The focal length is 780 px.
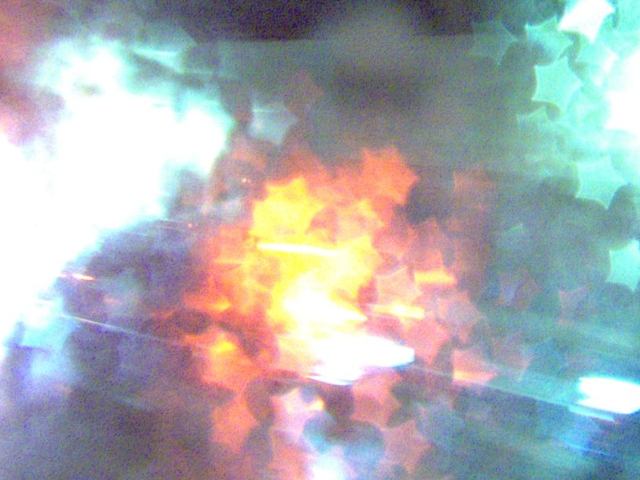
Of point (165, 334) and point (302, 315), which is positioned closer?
point (302, 315)

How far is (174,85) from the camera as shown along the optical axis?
56.9 feet

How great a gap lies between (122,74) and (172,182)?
10.9 feet

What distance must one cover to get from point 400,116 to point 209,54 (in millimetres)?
5199

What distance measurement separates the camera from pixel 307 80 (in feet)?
48.7

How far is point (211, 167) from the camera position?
54.3ft

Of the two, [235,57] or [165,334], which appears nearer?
[165,334]

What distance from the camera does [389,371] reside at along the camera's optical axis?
6.86 meters

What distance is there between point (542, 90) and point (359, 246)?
4.20 metres

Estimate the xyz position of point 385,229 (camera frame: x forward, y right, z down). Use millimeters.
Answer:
(13442, 1150, -172)

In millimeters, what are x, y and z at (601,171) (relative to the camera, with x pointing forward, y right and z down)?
(10952, 4102, -959)

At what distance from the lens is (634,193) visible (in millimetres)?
10580

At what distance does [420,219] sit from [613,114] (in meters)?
3.59

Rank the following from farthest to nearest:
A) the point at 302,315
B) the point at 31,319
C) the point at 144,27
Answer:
the point at 144,27 → the point at 31,319 → the point at 302,315

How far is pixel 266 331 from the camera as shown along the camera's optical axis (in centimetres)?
659

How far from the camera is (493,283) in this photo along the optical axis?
11980mm

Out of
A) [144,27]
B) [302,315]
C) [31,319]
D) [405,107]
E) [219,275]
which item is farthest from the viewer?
[144,27]

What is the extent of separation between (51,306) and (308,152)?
275 inches

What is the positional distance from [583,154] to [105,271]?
273 inches

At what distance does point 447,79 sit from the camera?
12791 millimetres

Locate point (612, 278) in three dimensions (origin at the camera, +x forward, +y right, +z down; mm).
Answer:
(10731, 4206, 536)

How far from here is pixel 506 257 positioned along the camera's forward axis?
39.0 ft

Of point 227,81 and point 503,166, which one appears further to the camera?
point 227,81
